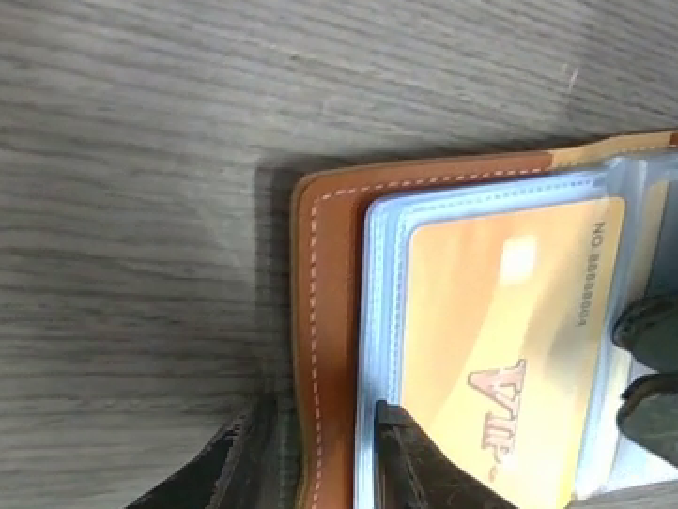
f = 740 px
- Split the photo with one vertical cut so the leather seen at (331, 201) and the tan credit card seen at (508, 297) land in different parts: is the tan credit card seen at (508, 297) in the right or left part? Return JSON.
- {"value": "right"}
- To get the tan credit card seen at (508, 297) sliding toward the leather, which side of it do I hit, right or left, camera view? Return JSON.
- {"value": "right"}
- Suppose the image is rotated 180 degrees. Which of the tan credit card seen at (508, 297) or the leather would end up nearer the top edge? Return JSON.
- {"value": "the tan credit card"}
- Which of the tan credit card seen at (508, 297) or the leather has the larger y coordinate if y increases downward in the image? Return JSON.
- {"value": "the tan credit card"}
